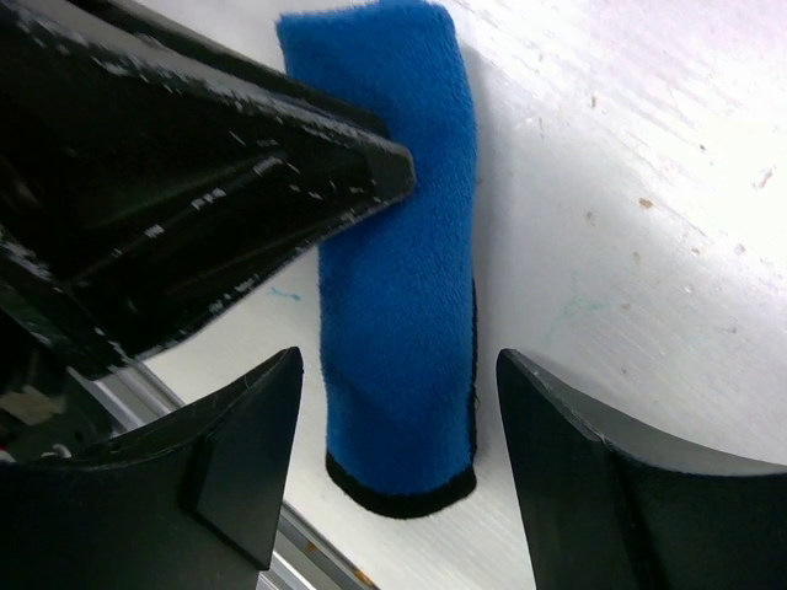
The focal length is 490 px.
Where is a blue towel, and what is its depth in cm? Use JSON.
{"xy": [397, 338], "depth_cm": 14.0}
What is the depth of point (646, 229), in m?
0.142
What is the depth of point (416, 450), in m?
0.149
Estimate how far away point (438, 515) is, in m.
0.193
